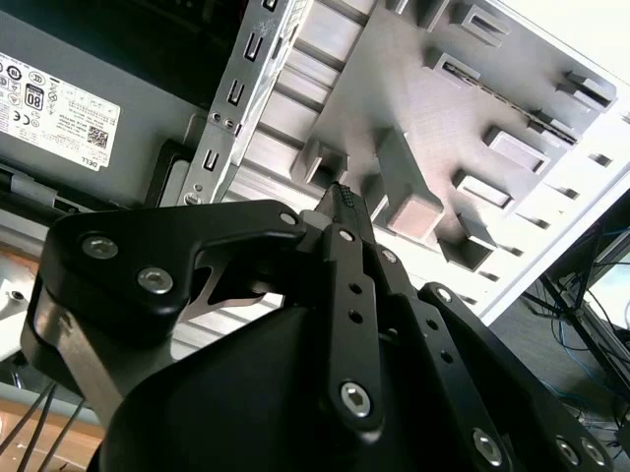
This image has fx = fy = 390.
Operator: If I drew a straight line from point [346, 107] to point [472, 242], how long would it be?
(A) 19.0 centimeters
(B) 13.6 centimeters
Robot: (A) 19.0 centimeters
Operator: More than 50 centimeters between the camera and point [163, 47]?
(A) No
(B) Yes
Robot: (A) No
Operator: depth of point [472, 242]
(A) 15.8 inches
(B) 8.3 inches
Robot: (A) 15.8 inches
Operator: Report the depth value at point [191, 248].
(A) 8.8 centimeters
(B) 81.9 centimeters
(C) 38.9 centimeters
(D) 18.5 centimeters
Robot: (A) 8.8 centimeters
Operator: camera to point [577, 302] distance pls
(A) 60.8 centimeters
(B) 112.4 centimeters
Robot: (B) 112.4 centimeters
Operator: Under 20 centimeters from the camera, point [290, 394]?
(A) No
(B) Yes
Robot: (B) Yes
